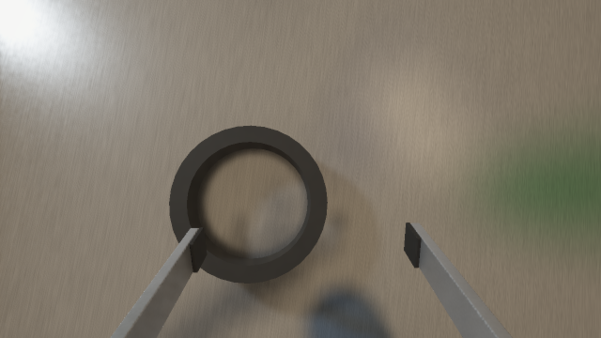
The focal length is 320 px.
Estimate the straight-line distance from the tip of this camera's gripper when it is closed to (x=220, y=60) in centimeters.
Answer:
15.1

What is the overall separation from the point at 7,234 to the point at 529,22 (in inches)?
15.95

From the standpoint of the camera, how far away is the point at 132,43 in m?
0.225

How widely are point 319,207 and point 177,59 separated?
0.146 metres

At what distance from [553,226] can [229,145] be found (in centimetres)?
23.9

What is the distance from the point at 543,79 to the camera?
0.243 m

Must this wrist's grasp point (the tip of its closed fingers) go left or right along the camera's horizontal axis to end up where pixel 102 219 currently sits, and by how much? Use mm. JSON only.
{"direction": "left", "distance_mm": 134}

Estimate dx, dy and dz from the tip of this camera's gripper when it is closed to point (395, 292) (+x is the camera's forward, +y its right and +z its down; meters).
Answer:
(0.076, 0.064, 0.054)

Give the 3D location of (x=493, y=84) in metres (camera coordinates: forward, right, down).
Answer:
(0.239, 0.146, -0.064)

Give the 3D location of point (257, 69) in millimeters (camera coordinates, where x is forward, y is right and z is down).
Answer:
(229, -31, -72)

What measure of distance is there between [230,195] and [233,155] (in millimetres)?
28

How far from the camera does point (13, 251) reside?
206mm

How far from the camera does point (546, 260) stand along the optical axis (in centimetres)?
22.8

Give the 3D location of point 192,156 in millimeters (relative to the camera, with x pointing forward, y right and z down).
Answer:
(196, -67, -8)

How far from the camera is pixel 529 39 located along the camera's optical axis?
245 mm

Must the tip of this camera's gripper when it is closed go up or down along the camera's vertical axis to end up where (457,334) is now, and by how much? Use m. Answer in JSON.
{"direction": "down", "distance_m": 0.083}

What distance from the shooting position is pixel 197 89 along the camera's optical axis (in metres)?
0.225

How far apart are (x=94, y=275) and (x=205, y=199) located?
0.282ft

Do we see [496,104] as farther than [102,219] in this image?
Yes

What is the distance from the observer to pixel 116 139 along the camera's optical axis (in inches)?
8.55

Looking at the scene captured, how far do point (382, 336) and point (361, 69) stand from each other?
19.0 centimetres

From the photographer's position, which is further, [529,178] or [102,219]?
[529,178]

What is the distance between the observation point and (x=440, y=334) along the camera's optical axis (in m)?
0.217

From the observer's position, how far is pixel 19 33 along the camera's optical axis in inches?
8.68
